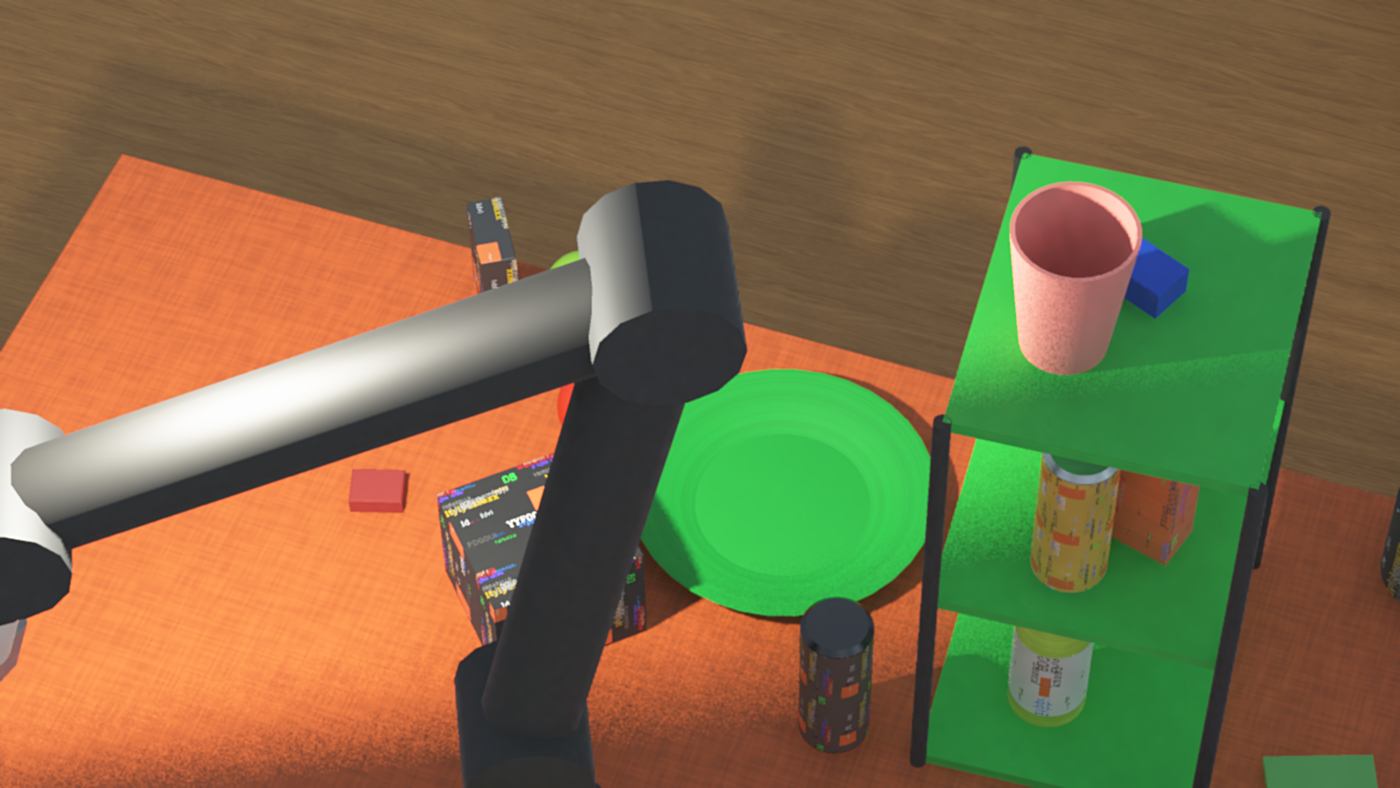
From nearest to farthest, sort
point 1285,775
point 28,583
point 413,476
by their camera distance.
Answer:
point 28,583 < point 1285,775 < point 413,476

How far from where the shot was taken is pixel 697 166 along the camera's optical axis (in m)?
4.114

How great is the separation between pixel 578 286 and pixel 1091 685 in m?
0.730

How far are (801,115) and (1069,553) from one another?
1.842 meters

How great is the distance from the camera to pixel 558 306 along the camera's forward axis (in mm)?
2041

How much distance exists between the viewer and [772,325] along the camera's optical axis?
3965 mm

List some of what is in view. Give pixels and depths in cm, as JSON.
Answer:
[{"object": "block", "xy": [377, 490], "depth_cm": 272.1}, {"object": "can", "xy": [1073, 523], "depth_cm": 235.1}]

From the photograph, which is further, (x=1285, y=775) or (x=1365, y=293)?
(x=1365, y=293)

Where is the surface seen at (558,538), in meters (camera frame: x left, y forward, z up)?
(0.089, 2.199, -0.091)

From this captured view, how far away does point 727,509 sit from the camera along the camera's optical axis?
272.1cm

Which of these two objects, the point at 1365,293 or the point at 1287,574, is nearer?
the point at 1287,574

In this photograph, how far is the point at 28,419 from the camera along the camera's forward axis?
2174 mm

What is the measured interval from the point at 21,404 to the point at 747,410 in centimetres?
57.9

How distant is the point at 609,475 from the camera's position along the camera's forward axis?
2138 millimetres

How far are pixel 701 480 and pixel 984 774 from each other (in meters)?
0.340

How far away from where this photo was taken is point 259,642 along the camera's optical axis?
8.706ft

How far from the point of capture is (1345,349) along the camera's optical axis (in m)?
3.935

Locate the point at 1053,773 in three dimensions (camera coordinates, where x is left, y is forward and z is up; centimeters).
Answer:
(-25.8, 256.3, -27.7)
